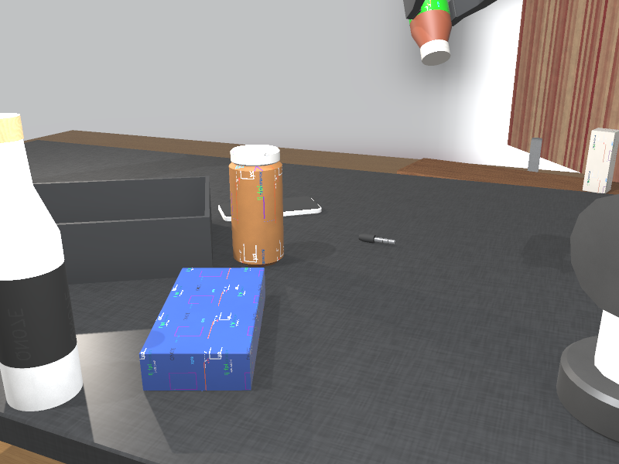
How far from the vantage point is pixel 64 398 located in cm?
49.1

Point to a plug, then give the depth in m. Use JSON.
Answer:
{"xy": [374, 239], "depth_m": 0.834}

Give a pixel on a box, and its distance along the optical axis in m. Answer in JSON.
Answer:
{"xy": [206, 332], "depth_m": 0.527}

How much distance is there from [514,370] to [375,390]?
0.130 meters

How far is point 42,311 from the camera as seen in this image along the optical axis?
1.510 ft

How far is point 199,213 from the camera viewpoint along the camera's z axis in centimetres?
90.8

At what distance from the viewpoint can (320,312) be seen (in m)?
0.643

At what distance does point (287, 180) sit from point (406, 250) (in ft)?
1.358

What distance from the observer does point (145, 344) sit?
50.8 centimetres

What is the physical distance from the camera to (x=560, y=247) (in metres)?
0.823

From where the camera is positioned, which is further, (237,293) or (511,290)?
(511,290)

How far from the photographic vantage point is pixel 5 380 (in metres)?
0.480

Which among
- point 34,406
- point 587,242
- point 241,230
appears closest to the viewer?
point 587,242

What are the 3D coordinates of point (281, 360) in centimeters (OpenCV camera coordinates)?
(-2.6, 11.9, 55.2)

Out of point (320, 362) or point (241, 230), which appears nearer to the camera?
point (320, 362)

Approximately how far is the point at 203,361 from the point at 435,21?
0.409 m

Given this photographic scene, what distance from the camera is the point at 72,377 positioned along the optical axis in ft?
1.625

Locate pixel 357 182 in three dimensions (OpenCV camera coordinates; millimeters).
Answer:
(92, -94, 1148)

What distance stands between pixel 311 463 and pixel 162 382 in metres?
0.153
